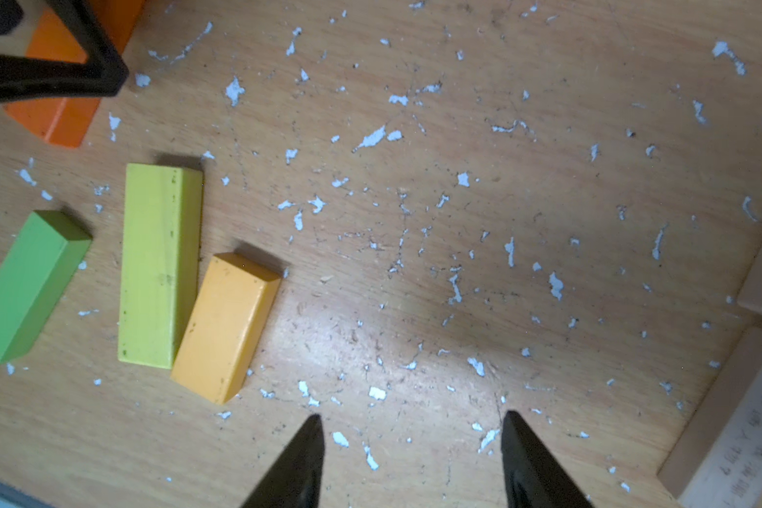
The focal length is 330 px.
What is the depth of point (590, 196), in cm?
14.4
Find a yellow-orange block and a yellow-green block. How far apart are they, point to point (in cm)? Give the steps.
Yellow-orange block: pixel (227, 326), depth: about 15.1 cm
Yellow-green block: pixel (161, 264), depth: about 15.4 cm
Gap across the image: about 4.2 cm
Depth gap = 15.4 - 15.1 = 0.3 cm
Distance = sqrt(gap across the image^2 + depth gap^2) = sqrt(4.2^2 + 0.3^2) = 4.2 cm
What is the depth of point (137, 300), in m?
0.16
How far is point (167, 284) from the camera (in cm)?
15.4
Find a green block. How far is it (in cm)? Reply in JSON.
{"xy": [29, 285], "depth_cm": 16.5}
